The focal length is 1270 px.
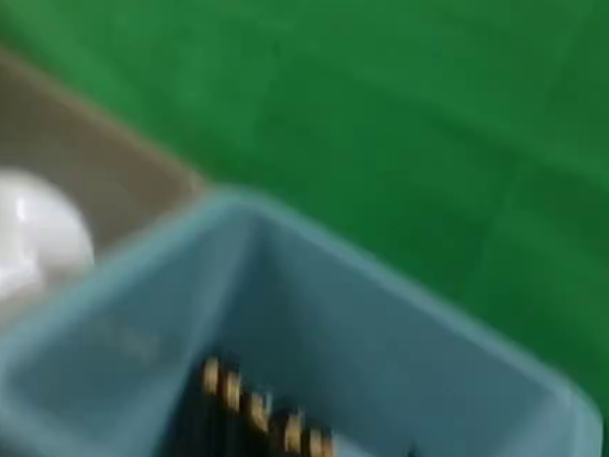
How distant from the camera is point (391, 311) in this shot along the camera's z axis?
25.09 inches

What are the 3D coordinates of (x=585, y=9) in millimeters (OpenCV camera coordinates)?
(130, -102, 595)

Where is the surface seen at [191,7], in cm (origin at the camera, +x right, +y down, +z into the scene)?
(-5.7, -11.3, 66.2)

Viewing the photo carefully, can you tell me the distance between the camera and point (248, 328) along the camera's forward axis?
0.67 m

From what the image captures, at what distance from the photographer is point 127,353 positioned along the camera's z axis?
546 mm

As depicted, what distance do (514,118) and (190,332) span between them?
0.625 feet

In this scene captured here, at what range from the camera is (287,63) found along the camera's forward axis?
2.140 feet

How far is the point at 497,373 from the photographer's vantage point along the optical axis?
0.63m

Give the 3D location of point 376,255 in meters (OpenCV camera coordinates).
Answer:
(0.038, 0.014, 0.671)

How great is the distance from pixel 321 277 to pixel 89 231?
4.93 inches

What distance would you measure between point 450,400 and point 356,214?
108mm

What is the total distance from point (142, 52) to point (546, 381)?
0.27 metres

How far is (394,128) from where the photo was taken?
0.64 meters

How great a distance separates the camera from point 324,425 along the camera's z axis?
654mm

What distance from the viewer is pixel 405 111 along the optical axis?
2.093 ft

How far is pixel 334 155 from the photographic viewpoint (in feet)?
2.16

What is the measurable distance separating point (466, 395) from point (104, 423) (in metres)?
0.19

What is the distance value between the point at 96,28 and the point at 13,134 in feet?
0.23
